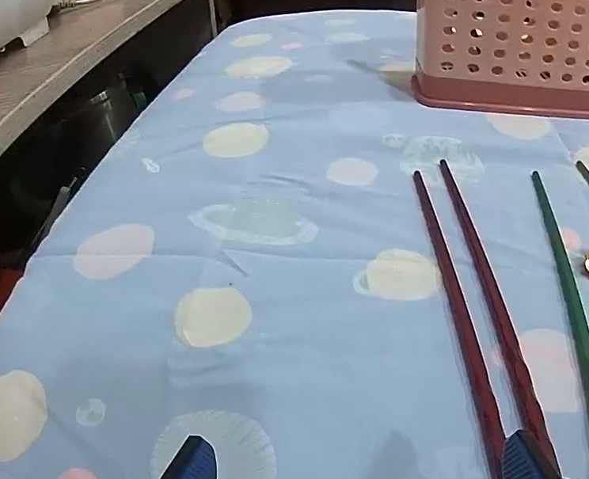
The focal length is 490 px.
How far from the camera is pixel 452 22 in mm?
309

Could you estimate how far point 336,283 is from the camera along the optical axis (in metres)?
0.222

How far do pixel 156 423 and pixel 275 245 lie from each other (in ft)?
0.352

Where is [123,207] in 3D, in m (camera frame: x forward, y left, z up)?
(0.288, 0.105, 0.022)

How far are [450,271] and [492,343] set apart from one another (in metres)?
0.043

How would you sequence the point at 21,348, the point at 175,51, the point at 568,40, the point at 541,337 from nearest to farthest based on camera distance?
the point at 541,337 → the point at 21,348 → the point at 568,40 → the point at 175,51

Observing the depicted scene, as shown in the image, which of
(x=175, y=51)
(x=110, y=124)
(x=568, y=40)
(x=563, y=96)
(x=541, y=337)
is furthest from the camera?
(x=175, y=51)

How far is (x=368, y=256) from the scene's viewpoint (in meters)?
0.233

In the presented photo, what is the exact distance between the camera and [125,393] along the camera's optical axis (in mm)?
188

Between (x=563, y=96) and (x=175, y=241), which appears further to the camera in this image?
(x=563, y=96)

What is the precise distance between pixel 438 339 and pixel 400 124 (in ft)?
0.598

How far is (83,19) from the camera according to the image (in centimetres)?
45.3

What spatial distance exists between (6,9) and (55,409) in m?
0.361

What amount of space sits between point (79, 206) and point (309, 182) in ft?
0.493

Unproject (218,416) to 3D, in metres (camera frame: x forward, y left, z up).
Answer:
(0.177, 0.031, -0.067)

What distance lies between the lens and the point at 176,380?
191 millimetres

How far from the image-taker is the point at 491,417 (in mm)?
159

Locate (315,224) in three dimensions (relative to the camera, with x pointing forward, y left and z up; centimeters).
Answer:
(25.5, -1.1, 0.8)

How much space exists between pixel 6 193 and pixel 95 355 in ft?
1.875

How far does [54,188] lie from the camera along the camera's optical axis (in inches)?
24.21

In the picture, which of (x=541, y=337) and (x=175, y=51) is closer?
(x=541, y=337)

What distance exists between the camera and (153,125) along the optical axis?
1.203 ft
